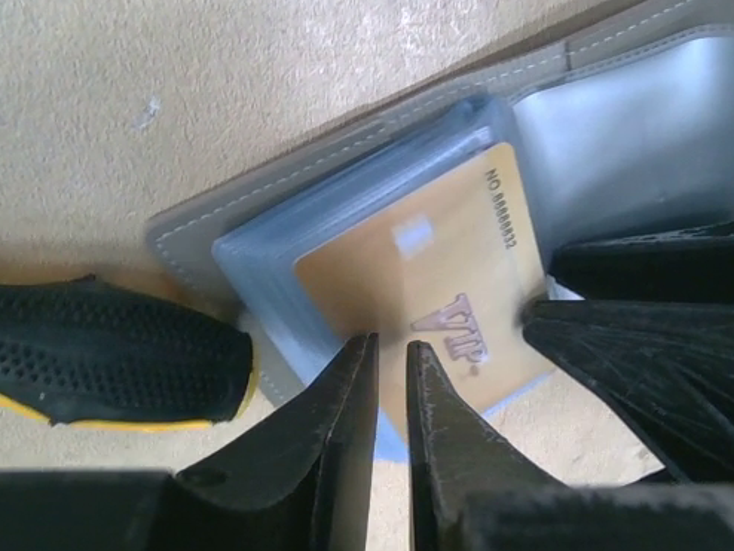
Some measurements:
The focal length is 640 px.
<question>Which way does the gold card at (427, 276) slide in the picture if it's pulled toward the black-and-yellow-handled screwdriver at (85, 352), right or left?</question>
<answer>left</answer>
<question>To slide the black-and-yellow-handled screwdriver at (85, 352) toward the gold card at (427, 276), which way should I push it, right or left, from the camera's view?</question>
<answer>right</answer>
